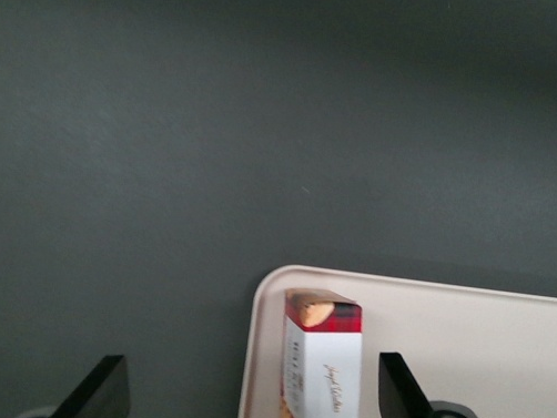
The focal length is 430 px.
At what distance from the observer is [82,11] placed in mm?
353

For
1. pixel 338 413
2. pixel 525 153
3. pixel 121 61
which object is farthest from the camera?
pixel 525 153

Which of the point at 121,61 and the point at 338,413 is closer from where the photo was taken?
the point at 338,413

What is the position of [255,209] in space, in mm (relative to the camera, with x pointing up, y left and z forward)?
(0, 19, 355)

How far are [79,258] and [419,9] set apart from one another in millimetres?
363

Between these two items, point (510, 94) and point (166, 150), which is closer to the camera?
point (166, 150)

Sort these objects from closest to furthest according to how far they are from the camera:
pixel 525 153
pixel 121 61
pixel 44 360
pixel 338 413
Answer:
pixel 338 413 < pixel 44 360 < pixel 121 61 < pixel 525 153

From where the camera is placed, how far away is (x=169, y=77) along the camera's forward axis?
357mm

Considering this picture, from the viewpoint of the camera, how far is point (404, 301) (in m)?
0.361

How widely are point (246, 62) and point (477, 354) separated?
0.318 metres

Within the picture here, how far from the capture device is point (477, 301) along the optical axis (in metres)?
0.371

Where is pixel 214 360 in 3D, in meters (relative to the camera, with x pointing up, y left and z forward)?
(-0.121, 0.051, 0.340)

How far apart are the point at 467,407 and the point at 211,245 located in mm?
256

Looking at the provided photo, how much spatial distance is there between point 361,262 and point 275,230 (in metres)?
0.077

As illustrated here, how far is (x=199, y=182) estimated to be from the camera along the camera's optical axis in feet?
1.153

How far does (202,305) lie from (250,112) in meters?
0.163

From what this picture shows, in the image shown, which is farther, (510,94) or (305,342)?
(510,94)

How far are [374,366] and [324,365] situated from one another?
97mm

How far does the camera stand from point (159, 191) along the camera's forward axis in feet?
1.138

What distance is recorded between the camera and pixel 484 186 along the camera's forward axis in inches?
15.02

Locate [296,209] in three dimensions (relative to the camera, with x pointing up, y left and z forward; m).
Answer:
(0.000, -0.015, 0.359)

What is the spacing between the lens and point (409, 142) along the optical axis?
377mm

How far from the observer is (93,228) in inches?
13.34
